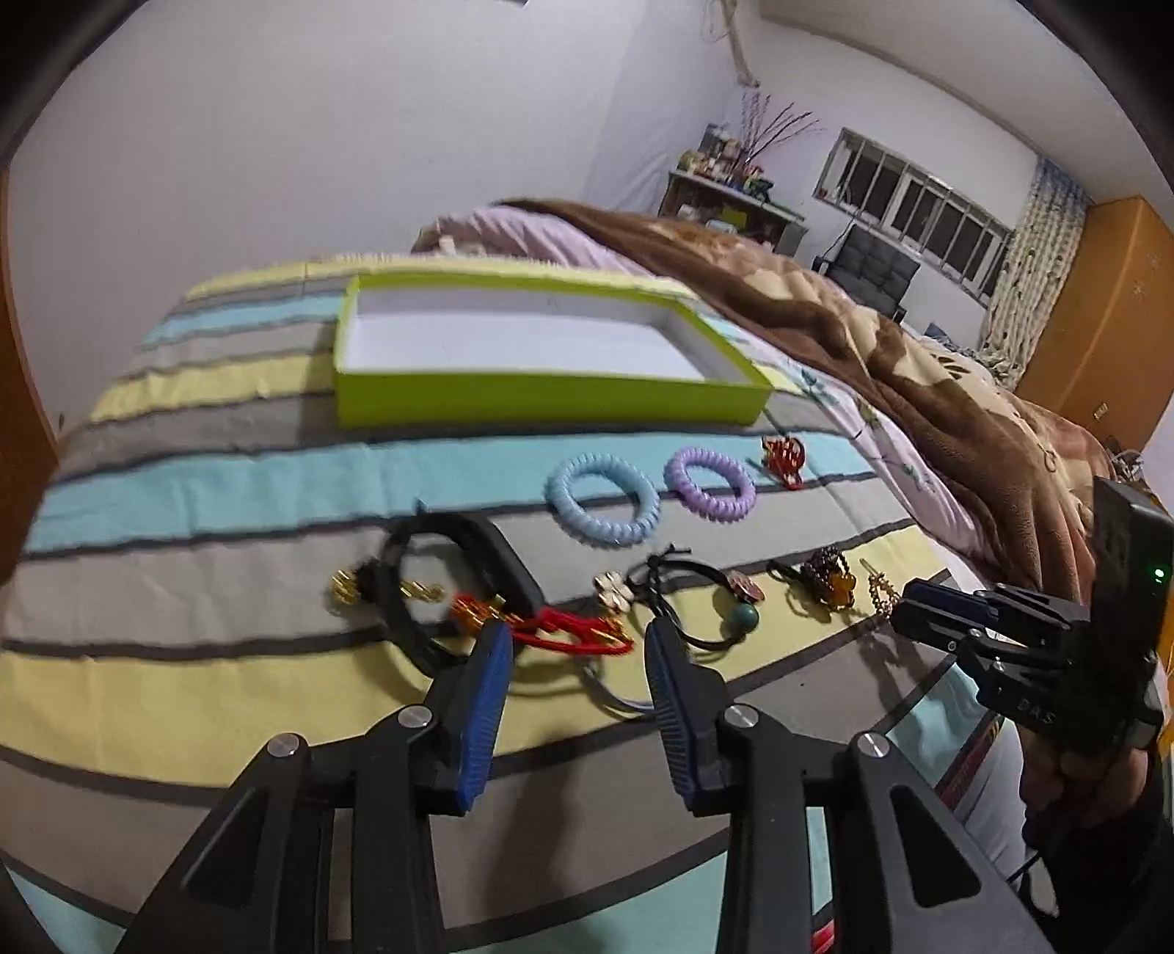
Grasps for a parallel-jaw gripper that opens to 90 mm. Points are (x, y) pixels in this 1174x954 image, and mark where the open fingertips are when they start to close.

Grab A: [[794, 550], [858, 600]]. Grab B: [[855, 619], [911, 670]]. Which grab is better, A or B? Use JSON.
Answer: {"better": "A", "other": "misses"}

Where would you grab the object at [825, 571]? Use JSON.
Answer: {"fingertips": [[823, 538], [823, 634]]}

